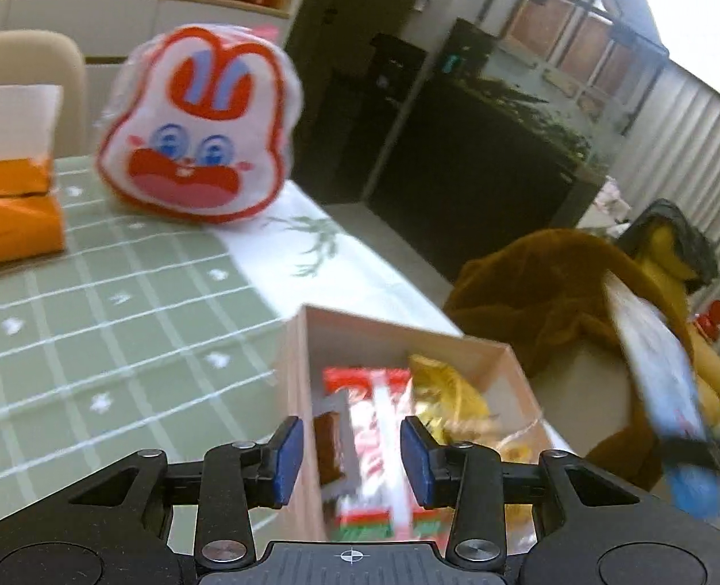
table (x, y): column 61, row 316
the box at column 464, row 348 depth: 35.7 cm
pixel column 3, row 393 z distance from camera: 21.4 cm
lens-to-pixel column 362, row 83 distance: 215.6 cm
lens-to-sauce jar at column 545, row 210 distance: not visible
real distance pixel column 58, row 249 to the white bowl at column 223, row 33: no white bowl in this image
